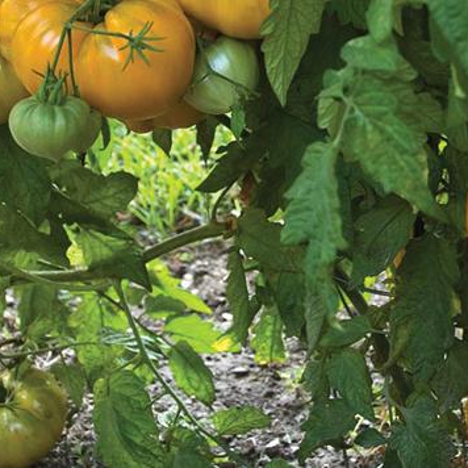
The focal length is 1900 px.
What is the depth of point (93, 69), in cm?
108.7
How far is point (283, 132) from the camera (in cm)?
123.2
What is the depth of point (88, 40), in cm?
109.0
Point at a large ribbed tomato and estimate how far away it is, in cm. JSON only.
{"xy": [100, 47], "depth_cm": 108.4}
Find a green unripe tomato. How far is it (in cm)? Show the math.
Position in the image: (54, 126)
Edges: (8, 124), (100, 126)
Span in pixels = sqrt((100 - 8)^2 + (126 - 124)^2) = 92 px
True span ≈ 5.3 cm
Depth = focal length * true span / span in pixels = 1900 * 5.3 / 92 = 109.5 cm
